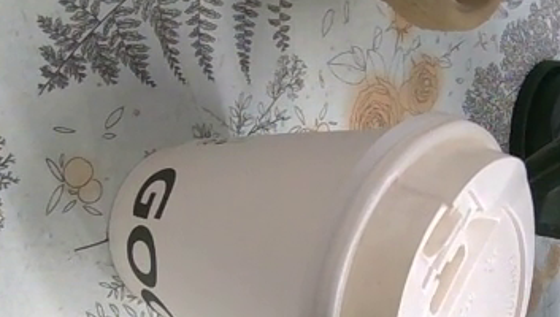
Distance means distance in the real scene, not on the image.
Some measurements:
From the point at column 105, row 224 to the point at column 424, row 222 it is 12.4 cm.
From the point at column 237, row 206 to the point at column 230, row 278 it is 2.0 cm.
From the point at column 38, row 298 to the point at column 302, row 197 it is 10.3 cm.
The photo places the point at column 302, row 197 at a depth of 16.7 cm.
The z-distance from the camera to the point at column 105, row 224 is 23.2 cm.
